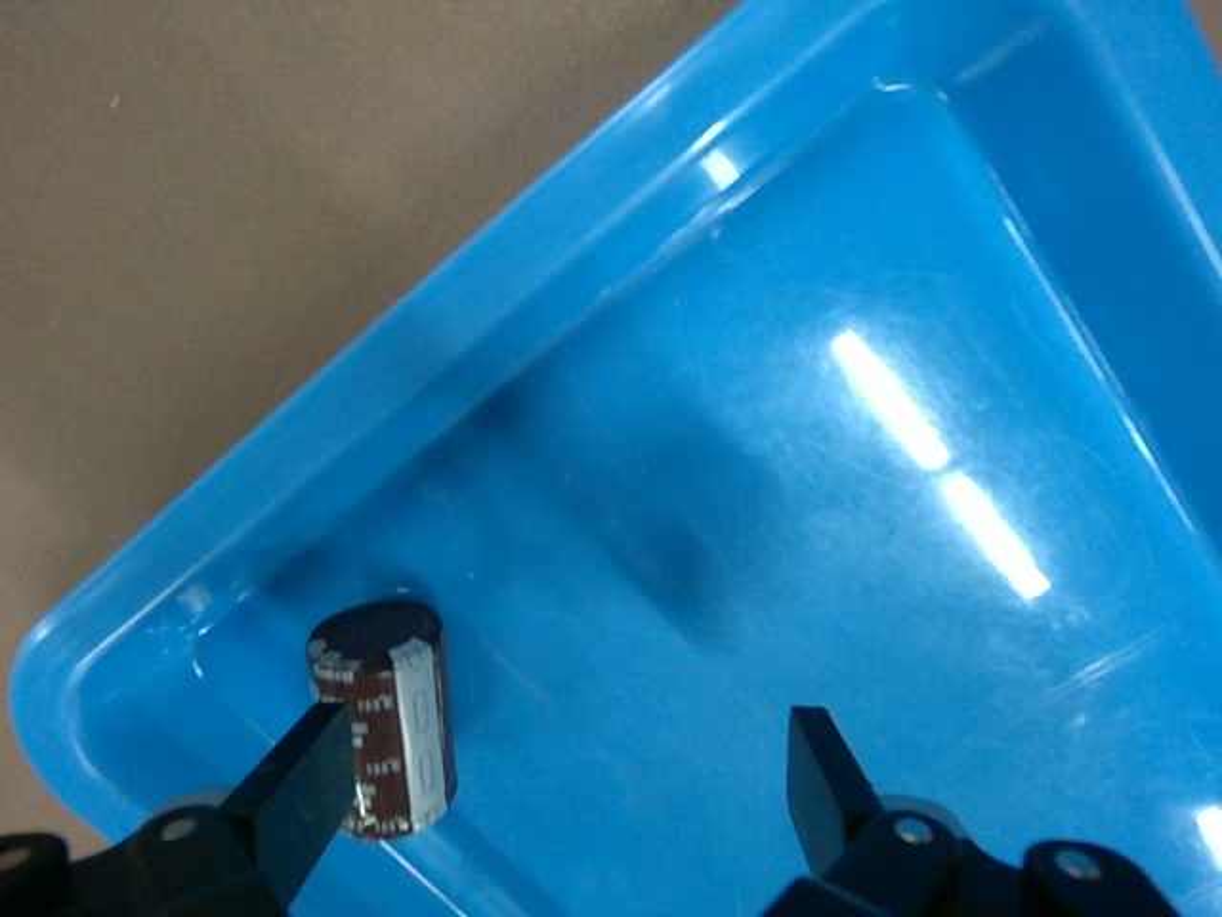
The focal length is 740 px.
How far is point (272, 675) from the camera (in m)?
0.18
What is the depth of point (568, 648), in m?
0.18
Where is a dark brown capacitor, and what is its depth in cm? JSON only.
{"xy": [384, 717], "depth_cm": 15.6}
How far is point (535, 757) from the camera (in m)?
0.19
